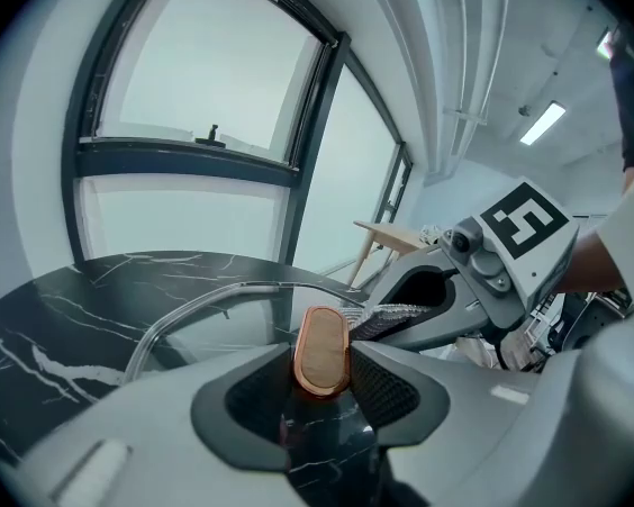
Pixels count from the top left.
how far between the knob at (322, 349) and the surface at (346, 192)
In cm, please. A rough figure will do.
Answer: 147 centimetres
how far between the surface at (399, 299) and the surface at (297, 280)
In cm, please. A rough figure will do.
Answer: 17 centimetres
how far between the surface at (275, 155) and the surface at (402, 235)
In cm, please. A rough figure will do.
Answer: 86 centimetres
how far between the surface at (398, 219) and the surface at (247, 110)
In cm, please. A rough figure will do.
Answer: 304 centimetres
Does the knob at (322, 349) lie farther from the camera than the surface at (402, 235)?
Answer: nope
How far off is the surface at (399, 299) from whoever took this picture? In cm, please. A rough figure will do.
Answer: 15 centimetres
